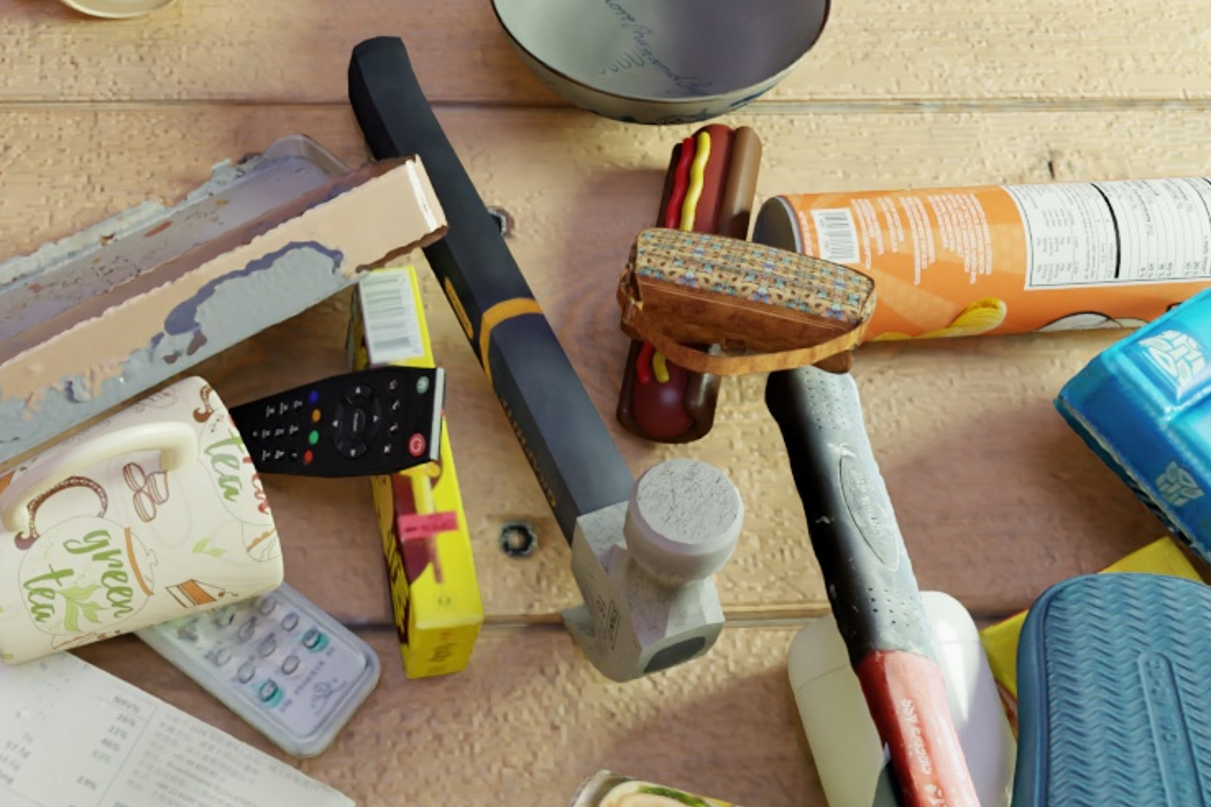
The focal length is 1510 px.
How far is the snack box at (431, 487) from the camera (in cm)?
57.8
